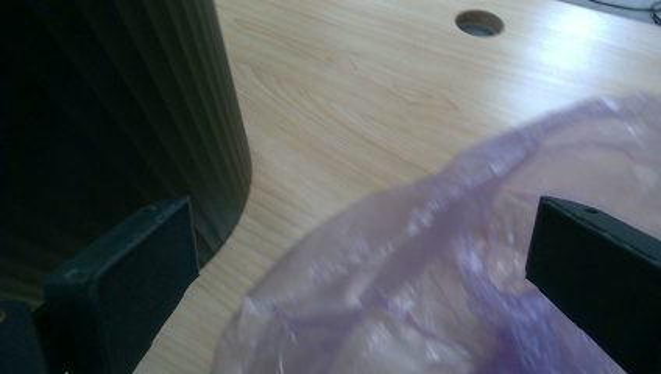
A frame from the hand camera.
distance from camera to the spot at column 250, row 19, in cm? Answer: 35.9
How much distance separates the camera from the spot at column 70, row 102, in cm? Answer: 9.6
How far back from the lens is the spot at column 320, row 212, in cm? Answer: 23.6
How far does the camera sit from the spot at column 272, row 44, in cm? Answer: 33.6
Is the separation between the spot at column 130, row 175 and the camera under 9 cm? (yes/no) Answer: no
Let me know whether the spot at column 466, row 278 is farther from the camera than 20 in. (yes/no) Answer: no
